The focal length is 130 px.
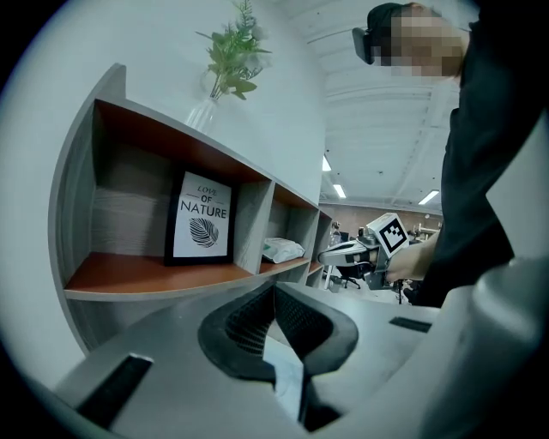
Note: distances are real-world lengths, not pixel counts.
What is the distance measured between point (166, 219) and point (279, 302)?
0.807ft

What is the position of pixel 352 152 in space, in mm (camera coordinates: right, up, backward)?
(1698, 1462, -2362)

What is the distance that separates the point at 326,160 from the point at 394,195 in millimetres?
3441

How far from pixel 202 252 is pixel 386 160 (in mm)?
3569

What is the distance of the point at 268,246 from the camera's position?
393mm

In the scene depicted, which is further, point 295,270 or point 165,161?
point 295,270

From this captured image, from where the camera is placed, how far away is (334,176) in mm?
3682

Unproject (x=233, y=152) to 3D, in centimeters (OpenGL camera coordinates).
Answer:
(-6.4, 10.7, -18.6)

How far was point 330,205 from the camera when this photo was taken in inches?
208.77

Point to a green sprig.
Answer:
[227,61]

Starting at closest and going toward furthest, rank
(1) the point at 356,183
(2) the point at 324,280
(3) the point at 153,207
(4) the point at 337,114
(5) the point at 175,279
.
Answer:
(5) the point at 175,279 → (3) the point at 153,207 → (4) the point at 337,114 → (2) the point at 324,280 → (1) the point at 356,183

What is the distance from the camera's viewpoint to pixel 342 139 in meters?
2.089

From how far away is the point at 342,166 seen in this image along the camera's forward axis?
306.5 centimetres

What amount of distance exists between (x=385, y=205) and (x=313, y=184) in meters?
5.458

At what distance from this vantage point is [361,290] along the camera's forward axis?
2.474 meters

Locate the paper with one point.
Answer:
[287,377]

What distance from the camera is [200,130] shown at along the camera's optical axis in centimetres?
18.5

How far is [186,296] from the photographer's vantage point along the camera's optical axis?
150 mm

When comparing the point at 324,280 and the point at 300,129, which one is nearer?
the point at 300,129
